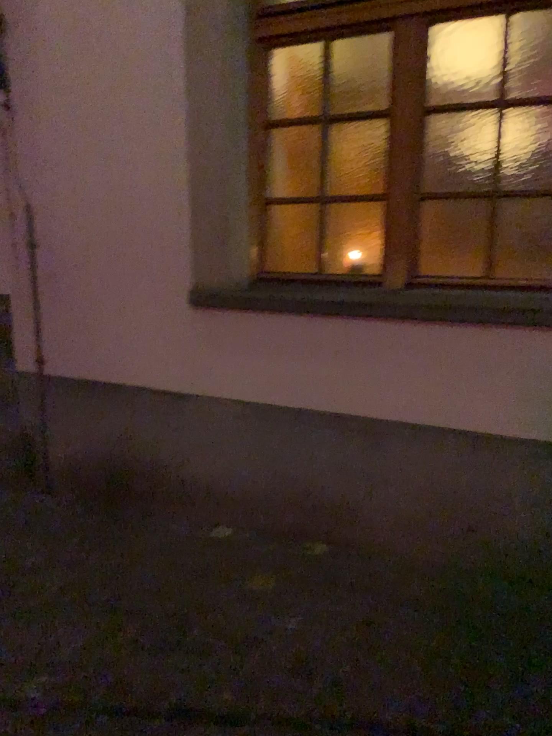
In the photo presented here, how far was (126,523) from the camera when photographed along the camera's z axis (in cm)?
288

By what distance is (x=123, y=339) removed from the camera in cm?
295

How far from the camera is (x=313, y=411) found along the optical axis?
99.4 inches

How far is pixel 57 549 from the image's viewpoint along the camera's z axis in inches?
105

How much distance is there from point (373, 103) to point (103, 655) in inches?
87.9

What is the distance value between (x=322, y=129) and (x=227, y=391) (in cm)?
119

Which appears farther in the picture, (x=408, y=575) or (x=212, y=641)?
(x=408, y=575)

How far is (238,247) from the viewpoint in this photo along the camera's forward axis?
2.69 meters

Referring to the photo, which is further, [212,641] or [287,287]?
[287,287]

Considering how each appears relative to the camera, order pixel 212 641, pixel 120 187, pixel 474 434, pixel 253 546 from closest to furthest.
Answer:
pixel 212 641 < pixel 474 434 < pixel 253 546 < pixel 120 187

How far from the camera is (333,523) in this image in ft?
8.39

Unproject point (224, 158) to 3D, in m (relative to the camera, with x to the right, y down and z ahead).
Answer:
(-0.22, -0.87, 2.63)

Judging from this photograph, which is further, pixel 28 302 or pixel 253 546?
pixel 28 302

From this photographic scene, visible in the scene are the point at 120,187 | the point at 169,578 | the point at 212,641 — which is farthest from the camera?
the point at 120,187

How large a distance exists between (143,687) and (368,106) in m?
2.22

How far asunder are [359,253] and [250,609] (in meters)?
1.46

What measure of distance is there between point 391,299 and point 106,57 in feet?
5.44

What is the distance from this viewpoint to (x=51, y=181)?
9.77 ft

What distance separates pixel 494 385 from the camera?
2.18m

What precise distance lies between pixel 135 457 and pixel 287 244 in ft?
4.18

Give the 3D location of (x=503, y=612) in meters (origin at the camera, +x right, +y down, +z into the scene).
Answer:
(0.78, 0.86, 2.07)

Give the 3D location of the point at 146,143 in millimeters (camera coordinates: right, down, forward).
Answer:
(-570, -961, 2709)

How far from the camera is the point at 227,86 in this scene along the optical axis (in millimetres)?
2609
